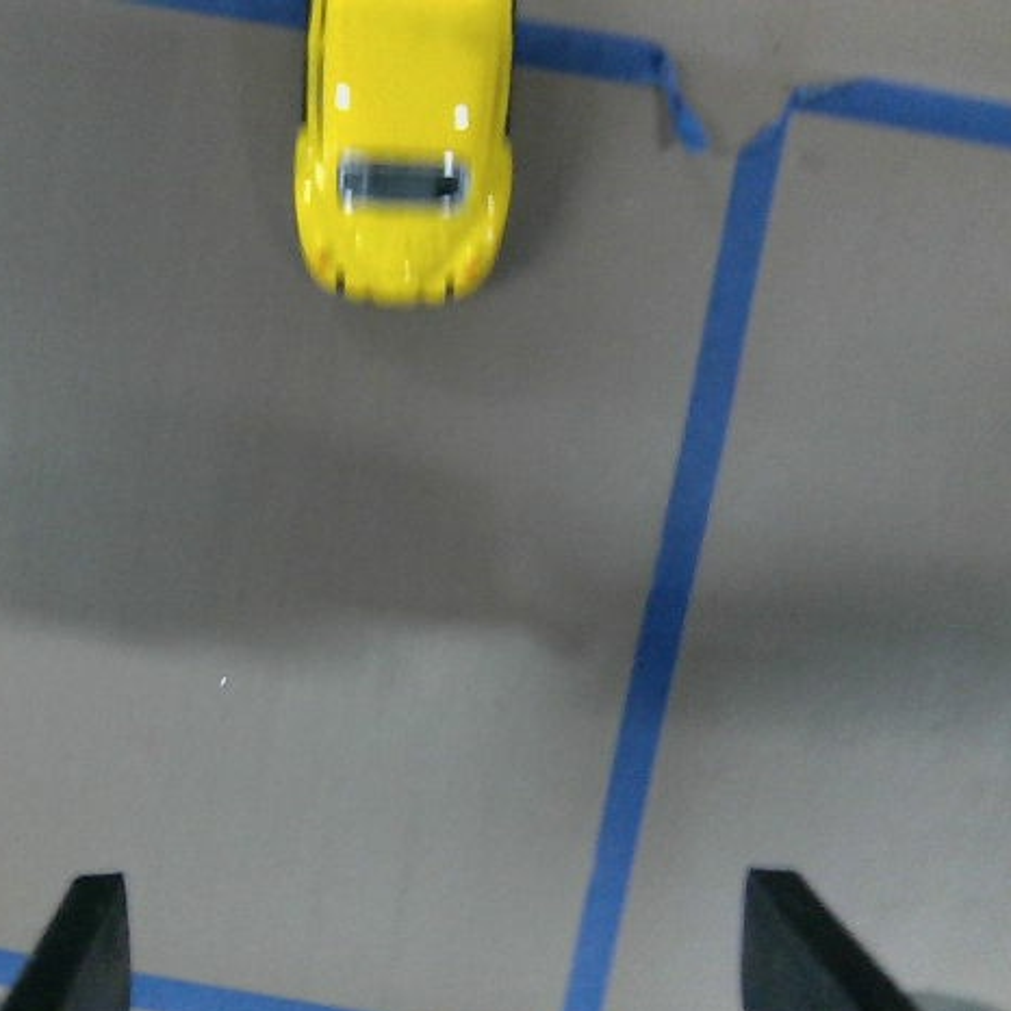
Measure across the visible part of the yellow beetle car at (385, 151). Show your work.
True span ≈ 4.5 cm
Opposite edges: (296, 150), (510, 153)
Span in the image = √((510 - 296)² + (153 - 150)²) = 214 px
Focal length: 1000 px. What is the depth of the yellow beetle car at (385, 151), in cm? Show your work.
Depth = focal length · true span / span in the image = 1000 · 4.5 / 214 = 21.0 cm
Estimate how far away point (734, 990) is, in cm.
25.6
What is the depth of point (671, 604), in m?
0.243
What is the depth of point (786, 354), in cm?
23.6
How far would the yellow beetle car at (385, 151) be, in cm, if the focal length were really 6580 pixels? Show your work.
Depth = focal length · true span / span in the image = 6580 · 4.5 / 214 = 138.4 cm
